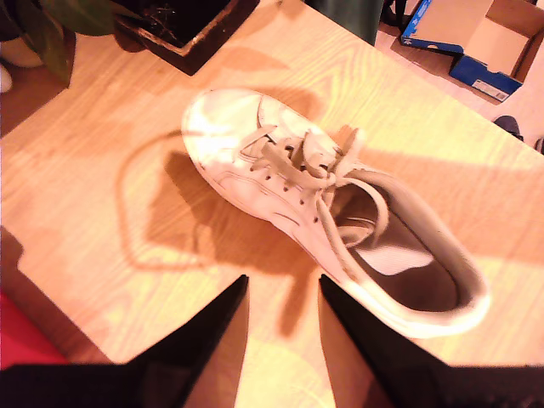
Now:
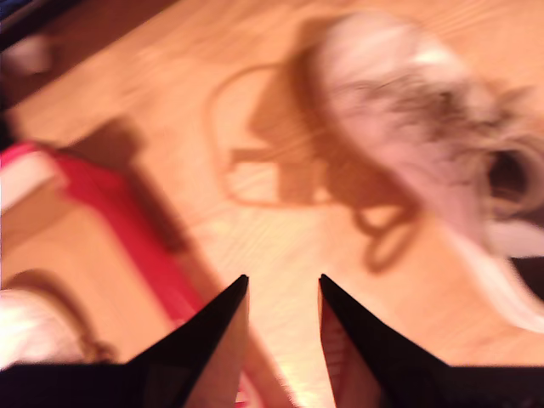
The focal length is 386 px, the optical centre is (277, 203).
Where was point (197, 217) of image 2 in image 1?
[89, 310]
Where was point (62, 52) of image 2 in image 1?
out of view
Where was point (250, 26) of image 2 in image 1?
[117, 118]
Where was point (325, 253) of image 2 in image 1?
hidden
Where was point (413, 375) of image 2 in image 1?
on the gripper
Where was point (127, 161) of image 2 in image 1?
[8, 270]
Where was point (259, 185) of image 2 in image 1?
[149, 264]
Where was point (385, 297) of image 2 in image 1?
[290, 345]
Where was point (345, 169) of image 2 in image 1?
[229, 230]
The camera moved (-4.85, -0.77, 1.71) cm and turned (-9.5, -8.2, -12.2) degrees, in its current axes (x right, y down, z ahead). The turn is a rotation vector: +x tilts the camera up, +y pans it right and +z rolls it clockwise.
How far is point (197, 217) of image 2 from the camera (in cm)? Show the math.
In image 1: (89, 310)
Lens distortion: small
With the camera's turn undone = (89, 310) rotated by (9.5, 8.2, 12.2) degrees = (146, 207)
Parallax in x = 146 - 197 = -51 px
Pixels from centre = 146 - 277 = -131 px
Depth = (focal length * move right - pixels from centre * move ahead) / parallax = (386 * (-4.85) - (-131) * 1.71) / (-51) = (-1872.1 - (-224.01)) / (-51) = -1648.09 / (-51) = 32.3 cm
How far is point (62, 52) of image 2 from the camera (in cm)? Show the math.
In image 1: out of view, so can't triangulate
Depth by eye: about 36.7 cm
